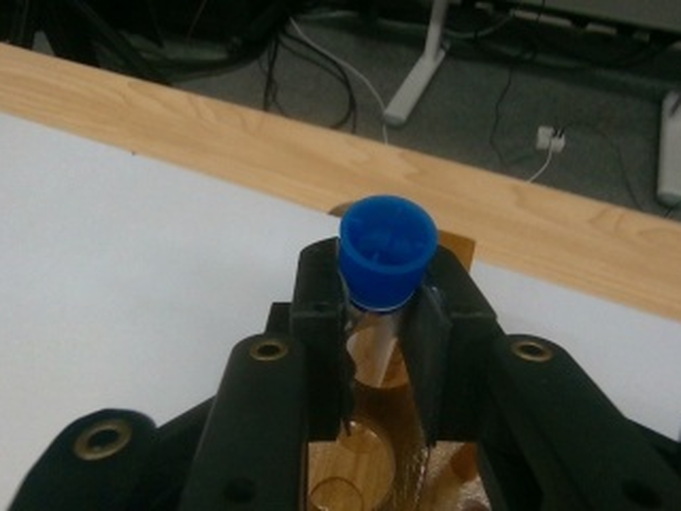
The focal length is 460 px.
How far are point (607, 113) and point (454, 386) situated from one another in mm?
1637

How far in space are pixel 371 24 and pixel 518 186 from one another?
166.0 cm

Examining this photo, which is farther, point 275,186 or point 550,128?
point 550,128

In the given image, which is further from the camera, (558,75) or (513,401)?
(558,75)

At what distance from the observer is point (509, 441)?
0.222 feet

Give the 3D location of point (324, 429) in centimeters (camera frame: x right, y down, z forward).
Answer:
(-0.3, 3.1, 8.1)

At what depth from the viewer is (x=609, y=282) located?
0.268m

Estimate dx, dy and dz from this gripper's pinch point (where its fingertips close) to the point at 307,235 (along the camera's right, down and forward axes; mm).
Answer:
(-24, -18, 142)

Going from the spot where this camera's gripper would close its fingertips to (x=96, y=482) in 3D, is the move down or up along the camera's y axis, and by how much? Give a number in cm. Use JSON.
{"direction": "down", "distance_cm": 1.9}

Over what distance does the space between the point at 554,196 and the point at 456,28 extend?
1612 millimetres

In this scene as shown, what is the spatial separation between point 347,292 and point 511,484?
4.1cm

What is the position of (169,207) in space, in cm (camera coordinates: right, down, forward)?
(-9.9, -2.8, 26.4)

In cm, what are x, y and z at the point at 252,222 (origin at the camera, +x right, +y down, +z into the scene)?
(-5.0, -1.8, 25.9)

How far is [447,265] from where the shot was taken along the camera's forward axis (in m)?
0.094

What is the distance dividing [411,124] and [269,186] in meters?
1.141

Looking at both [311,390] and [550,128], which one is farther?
[550,128]

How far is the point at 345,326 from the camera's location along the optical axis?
0.090m

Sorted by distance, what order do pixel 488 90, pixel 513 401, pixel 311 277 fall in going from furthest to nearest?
1. pixel 488 90
2. pixel 311 277
3. pixel 513 401

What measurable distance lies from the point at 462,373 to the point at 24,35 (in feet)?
5.224

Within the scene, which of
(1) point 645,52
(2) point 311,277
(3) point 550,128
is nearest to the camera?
(2) point 311,277

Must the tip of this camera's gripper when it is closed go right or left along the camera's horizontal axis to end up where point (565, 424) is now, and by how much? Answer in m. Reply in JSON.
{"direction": "right", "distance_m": 0.021}

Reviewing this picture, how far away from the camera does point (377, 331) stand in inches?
3.72

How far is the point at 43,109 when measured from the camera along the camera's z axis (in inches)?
13.84

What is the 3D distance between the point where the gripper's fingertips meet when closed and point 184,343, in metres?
0.130

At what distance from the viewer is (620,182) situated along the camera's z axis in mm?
1251

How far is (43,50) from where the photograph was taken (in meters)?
1.333

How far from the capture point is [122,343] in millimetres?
210
